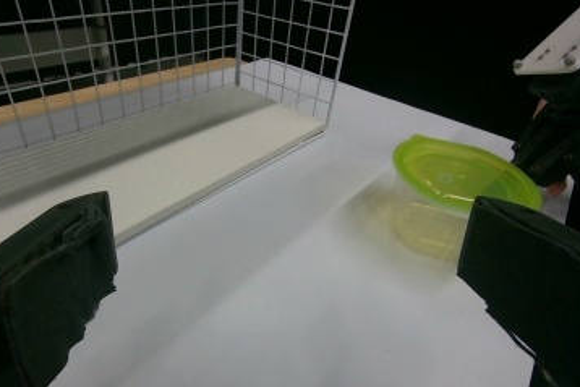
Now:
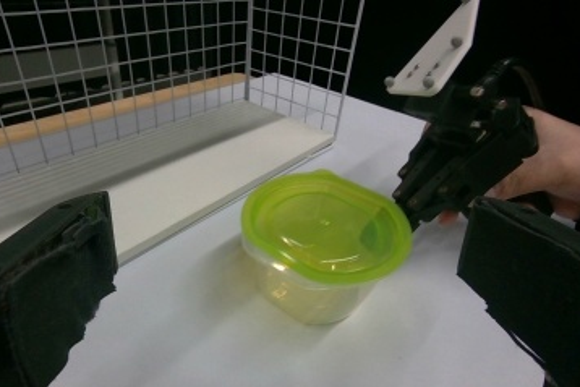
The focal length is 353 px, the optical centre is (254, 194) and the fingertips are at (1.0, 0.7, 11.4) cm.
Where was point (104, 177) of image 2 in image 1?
[88, 162]
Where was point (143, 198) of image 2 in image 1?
[130, 183]
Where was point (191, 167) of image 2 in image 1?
[180, 153]
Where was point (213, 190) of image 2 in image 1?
[202, 176]
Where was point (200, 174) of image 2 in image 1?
[188, 160]
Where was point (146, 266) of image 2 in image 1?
[141, 249]
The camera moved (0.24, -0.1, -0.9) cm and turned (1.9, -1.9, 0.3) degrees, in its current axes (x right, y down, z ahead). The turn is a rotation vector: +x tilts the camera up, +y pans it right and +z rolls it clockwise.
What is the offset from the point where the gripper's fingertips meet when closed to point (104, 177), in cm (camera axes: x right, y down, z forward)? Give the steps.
Match in image 1: (88, 162)
Lens distortion: small
Without the rotation = (88, 162) rotated by (-1.9, 1.9, -0.3) degrees = (102, 175)
Parallax in x = 102 - 104 = -2 px, too small to triangulate
Depth ≈ 32.6 cm
Right of the camera = (x - centre x) · depth / focal length = (104 - 254) · 32.6 / 353 = -13.9 cm
Down from the camera = (y - centre y) · depth / focal length = (177 - 194) · 32.6 / 353 = -1.6 cm
From the fingertips = (right, down, depth) - fingertips = (-13.9, -1.6, 32.6) - (1.0, 0.7, 11.4) = (-14.9, -2.3, 21.2) cm
If I closed now, would that point be between the fingertips? no
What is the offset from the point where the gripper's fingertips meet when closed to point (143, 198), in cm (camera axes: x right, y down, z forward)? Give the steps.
Match in image 1: (130, 183)
Lens distortion: small
Without the rotation = (130, 183) rotated by (-1.9, 1.9, -0.3) degrees = (143, 195)
Parallax in y = 195 - 198 = -3 px, too small to triangulate
Depth ≈ 30.6 cm
Right of the camera = (x - centre x) · depth / focal length = (143 - 254) · 30.6 / 353 = -9.6 cm
Down from the camera = (y - centre y) · depth / focal length = (198 - 194) · 30.6 / 353 = 0.3 cm
From the fingertips = (right, down, depth) - fingertips = (-9.6, 0.3, 30.6) - (1.0, 0.7, 11.4) = (-10.6, -0.4, 19.2) cm
If I closed now, would that point be between the fingertips? no
